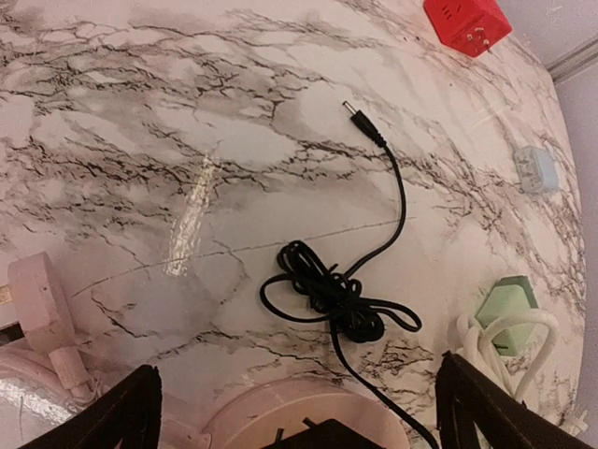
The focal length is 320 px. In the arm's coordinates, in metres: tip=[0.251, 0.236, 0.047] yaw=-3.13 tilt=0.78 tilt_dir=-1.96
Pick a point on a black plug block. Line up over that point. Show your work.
Black plug block: pixel (327, 436)
Where the gripper would land: (256, 361)
Gap right in the image ≈ 0.018 m
Gap up in the image ≈ -0.026 m
Image right, in the arm's axes = (cos(yaw), sin(yaw)) = (cos(-3.13), sin(-3.13)) = (-1.000, -0.012)
Image up, in the arm's axes = (-sin(yaw), cos(yaw)) = (0.012, -1.000)
Move = gap right × image right + gap up × image up = 0.018 × (-1.000, -0.012) + (-0.026) × (0.012, -1.000) = (-0.018, 0.026) m
Goal = tip + move = (0.251, 0.236) + (-0.018, 0.026) = (0.233, 0.262) m
Length of the move = √((-0.018)² + 0.026²) = 0.032 m
Lined up before the move (within 0.02 m)? 0.032 ≥ 0.02, so no
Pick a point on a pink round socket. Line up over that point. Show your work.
Pink round socket: pixel (234, 415)
Where the gripper would land: (256, 361)
Gap right in the image ≈ -0.014 m
Gap up in the image ≈ -0.019 m
Image right, in the arm's axes = (cos(yaw), sin(yaw)) = (cos(-3.13), sin(-3.13)) = (-1.000, -0.012)
Image up, in the arm's axes = (-sin(yaw), cos(yaw)) = (0.012, -1.000)
Move = gap right × image right + gap up × image up = -0.014 × (-1.000, -0.012) + (-0.019) × (0.012, -1.000) = (0.014, 0.019) m
Goal = tip + move = (0.251, 0.236) + (0.014, 0.019) = (0.265, 0.255) m
Length of the move = √(0.014² + 0.019²) = 0.024 m
Lined up before the move (within 0.02 m)? 0.024 ≥ 0.02, so no
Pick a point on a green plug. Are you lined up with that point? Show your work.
Green plug: pixel (509, 301)
Where the gripper would land: (256, 361)
Gap right in the image ≈ 0.161 m
Gap up in the image ≈ 0.018 m
Image right, in the arm's axes = (cos(yaw), sin(yaw)) = (cos(-3.13), sin(-3.13)) = (-1.000, -0.012)
Image up, in the arm's axes = (-sin(yaw), cos(yaw)) = (0.012, -1.000)
Move = gap right × image right + gap up × image up = 0.161 × (-1.000, -0.012) + 0.018 × (0.012, -1.000) = (-0.161, -0.020) m
Goal = tip + move = (0.251, 0.236) + (-0.161, -0.020) = (0.090, 0.216) m
Length of the move = √((-0.161)² + (-0.020)²) = 0.162 m
Lined up (within 0.02 m)? 0.162 ≥ 0.02, so no
